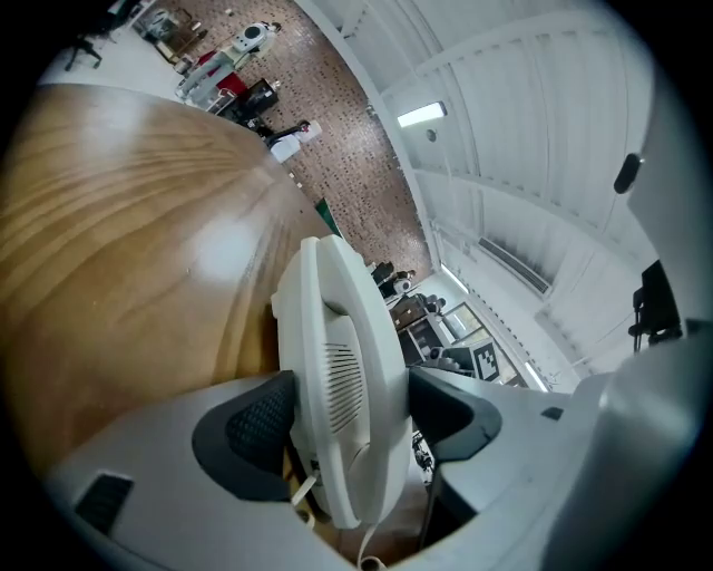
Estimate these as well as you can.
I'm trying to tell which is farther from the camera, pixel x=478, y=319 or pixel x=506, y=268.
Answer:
pixel x=478, y=319
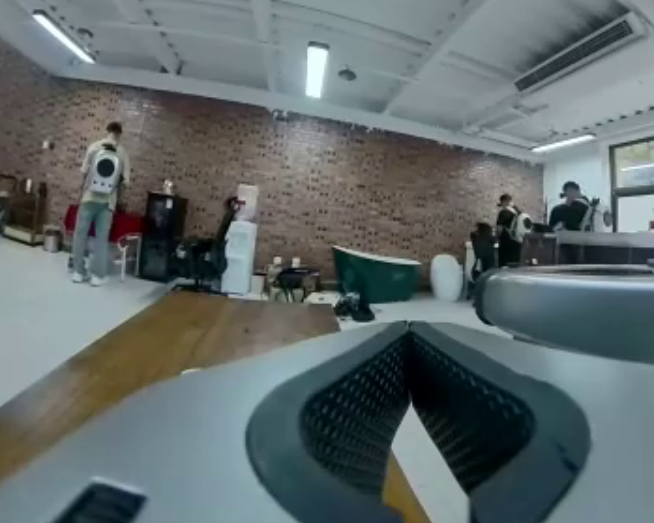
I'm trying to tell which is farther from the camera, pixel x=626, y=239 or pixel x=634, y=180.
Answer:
pixel x=634, y=180
